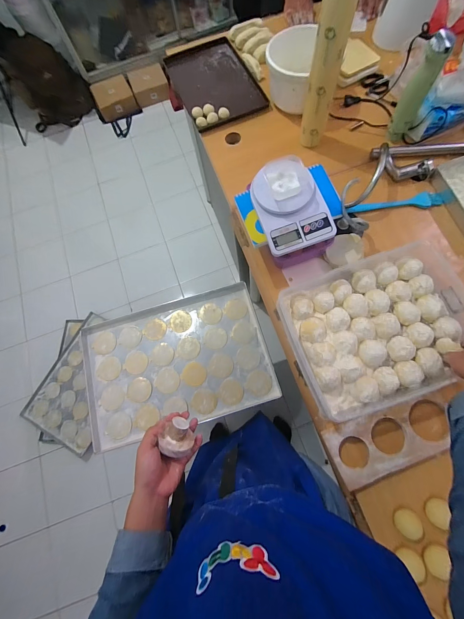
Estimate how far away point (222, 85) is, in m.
0.838
